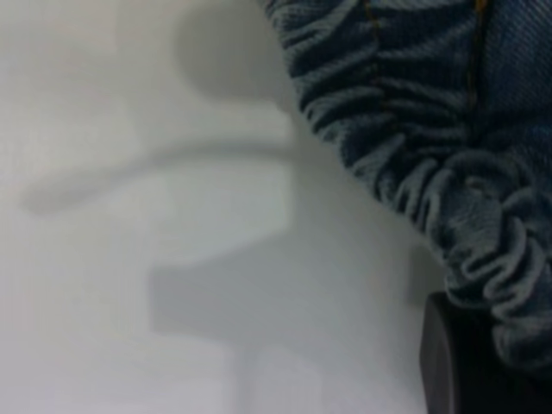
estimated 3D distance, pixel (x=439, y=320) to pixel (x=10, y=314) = 13.4 cm.
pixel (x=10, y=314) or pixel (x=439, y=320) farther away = Pixel (x=10, y=314).
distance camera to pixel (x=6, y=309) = 17.2 cm.
